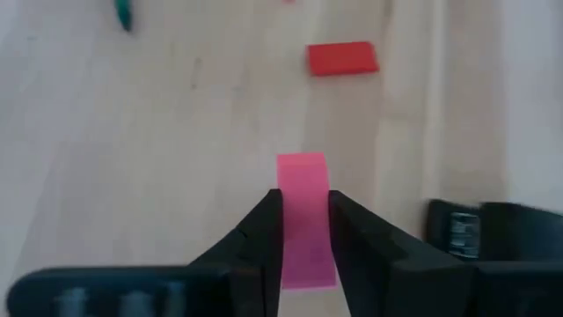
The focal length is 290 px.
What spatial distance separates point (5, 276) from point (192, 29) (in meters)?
0.183

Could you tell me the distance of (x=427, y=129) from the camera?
20.8cm

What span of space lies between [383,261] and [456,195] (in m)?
0.172

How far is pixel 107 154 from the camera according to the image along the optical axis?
0.567 feet

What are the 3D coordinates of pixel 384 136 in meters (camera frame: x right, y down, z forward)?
(0.074, -0.014, 0.202)

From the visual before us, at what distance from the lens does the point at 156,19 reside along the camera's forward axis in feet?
0.642

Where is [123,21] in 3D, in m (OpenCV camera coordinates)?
(-0.107, -0.092, 0.191)

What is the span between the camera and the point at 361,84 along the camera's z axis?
20.8cm

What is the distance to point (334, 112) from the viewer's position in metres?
0.200

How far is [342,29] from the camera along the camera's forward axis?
21.5 centimetres

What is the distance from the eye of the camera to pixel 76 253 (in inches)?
6.30

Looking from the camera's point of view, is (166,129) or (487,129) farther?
(487,129)

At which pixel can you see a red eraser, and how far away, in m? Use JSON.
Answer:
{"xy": [343, 58], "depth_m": 0.208}

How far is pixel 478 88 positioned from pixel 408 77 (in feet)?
0.193

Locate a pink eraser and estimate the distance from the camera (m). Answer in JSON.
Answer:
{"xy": [301, 180], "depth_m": 0.106}

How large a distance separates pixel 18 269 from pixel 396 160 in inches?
9.35

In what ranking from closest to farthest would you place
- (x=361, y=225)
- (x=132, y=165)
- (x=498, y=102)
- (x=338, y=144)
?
(x=361, y=225) < (x=132, y=165) < (x=338, y=144) < (x=498, y=102)

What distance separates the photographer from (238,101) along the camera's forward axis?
0.192 meters
